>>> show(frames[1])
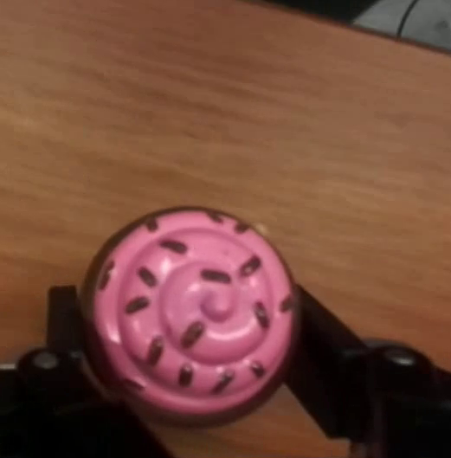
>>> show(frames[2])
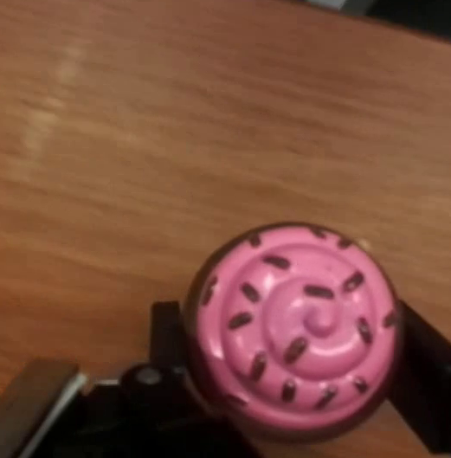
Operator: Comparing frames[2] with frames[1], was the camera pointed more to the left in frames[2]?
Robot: yes
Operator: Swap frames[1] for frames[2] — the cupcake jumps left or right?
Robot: right
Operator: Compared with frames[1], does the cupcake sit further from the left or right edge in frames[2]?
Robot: left
